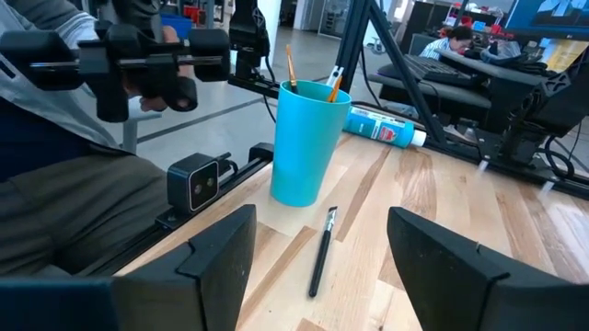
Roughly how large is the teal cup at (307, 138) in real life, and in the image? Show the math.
Real size ≈ 14.4 cm
Edges: (297, 206), (317, 82)
Size in the image = sqrt((317 - 297)^2 + (206 - 82)^2) = 126 px
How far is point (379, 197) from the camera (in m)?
0.40
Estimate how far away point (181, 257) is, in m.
0.07
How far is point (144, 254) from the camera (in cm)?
25.2
